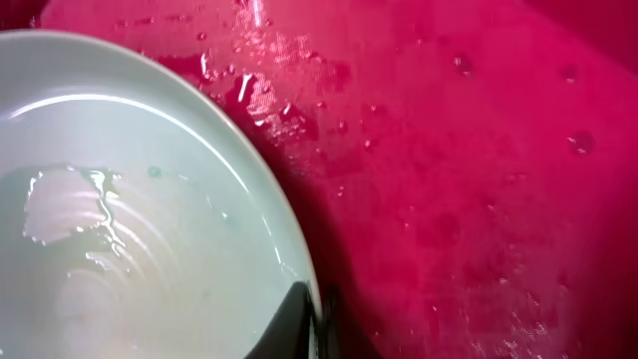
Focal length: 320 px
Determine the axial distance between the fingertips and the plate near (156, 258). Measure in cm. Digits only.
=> 1.4
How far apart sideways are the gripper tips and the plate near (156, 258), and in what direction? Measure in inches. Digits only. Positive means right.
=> -2.1
